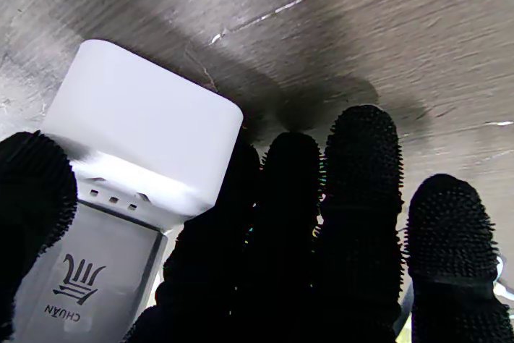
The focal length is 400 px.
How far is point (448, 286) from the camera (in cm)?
8.6
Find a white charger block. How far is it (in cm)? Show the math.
Position in the image: (142, 127)
Endpoints: (54, 100), (221, 181)
Size in the image = √((221 − 54)² + (181 − 100)²) = 186 px
Real size ≈ 4.1 cm
Distance = focal length × real size ÷ size in the image = 400 × 4.1 ÷ 186 = 8.8 cm
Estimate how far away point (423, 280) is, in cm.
8.9
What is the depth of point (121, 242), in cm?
11.0
